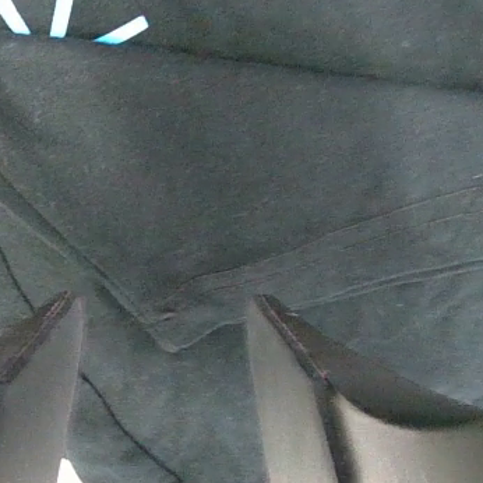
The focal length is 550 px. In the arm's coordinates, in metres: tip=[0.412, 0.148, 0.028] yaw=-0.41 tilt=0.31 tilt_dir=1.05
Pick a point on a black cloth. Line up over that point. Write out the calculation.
Black cloth: pixel (355, 124)
Where the gripper would land: (161, 263)
Gap right in the image ≈ 0.051 m
Gap up in the image ≈ 0.043 m
Image right, in the arm's axes = (cos(yaw), sin(yaw)) = (cos(-0.41), sin(-0.41)) = (0.917, -0.399)
Image up, in the arm's axes = (-sin(yaw), cos(yaw)) = (0.399, 0.917)
Move = gap right * image right + gap up * image up = 0.051 * (0.917, -0.399) + 0.043 * (0.399, 0.917) = (0.064, 0.019) m
New position = tip + move = (0.412, 0.148) + (0.064, 0.019) = (0.476, 0.167) m
Length of the move = sqrt(0.064^2 + 0.019^2) = 0.067 m
Lined up already (within 0.02 m)? 0.067 >= 0.02, so no
